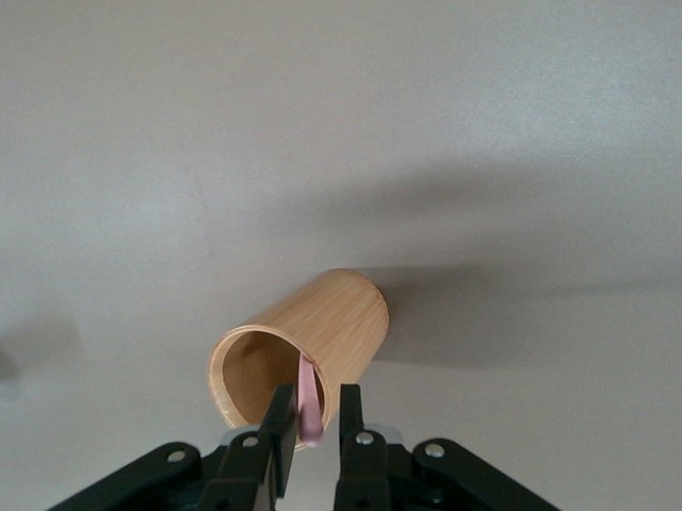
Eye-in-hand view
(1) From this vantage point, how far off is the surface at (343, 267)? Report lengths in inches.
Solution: Somewhere near 13.6 inches.
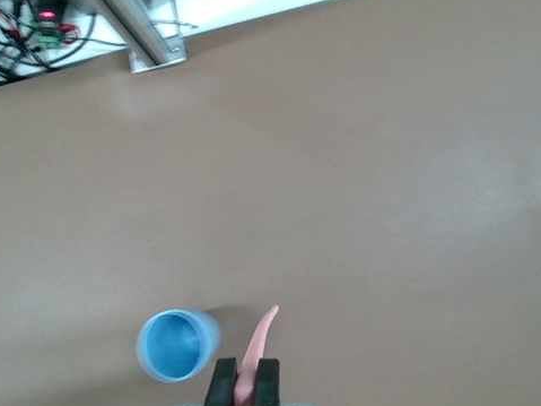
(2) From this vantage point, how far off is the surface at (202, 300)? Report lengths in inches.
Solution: Somewhere near 23.5 inches.
